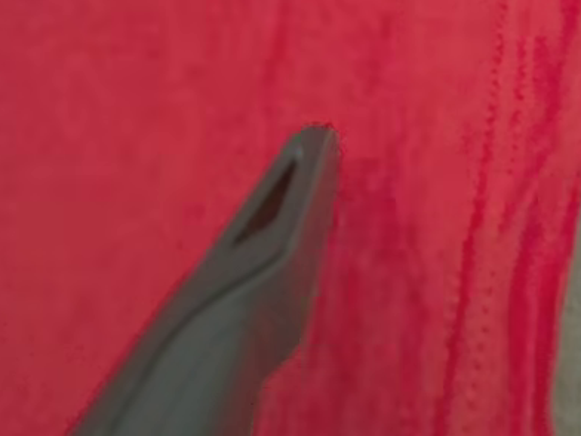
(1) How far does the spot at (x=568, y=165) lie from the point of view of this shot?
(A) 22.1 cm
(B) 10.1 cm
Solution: (B)
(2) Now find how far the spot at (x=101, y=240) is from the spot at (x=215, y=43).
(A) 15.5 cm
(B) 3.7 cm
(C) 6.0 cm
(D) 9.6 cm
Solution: (B)
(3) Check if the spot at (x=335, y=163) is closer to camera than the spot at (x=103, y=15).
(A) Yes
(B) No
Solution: (A)
